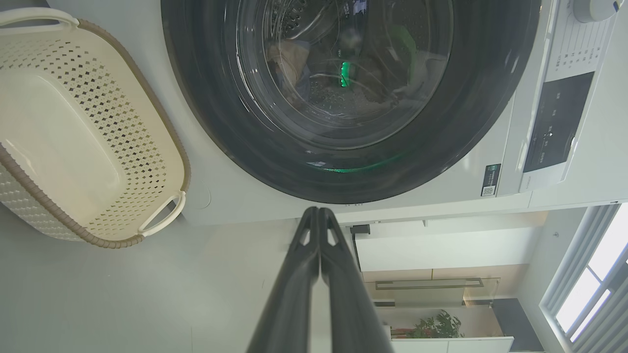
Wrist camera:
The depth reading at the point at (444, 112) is 34.0 centimeters.
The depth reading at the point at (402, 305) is 414.0 centimeters.
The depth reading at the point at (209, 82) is 34.1 centimeters.
